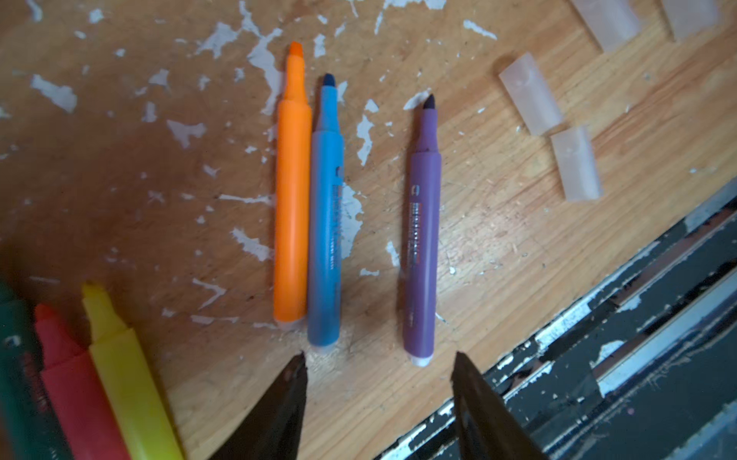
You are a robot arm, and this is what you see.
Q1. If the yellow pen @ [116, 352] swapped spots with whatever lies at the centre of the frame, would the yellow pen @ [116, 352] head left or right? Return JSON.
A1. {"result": "right"}

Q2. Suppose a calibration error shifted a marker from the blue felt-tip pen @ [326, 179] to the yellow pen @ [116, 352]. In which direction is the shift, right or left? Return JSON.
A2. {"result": "left"}

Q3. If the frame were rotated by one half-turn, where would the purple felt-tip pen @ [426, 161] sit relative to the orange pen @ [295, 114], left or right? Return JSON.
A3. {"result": "left"}

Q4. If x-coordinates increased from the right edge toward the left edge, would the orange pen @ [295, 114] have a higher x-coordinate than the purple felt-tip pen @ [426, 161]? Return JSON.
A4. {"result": "yes"}

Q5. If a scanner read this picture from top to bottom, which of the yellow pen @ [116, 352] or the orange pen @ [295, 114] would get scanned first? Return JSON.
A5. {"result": "the orange pen"}

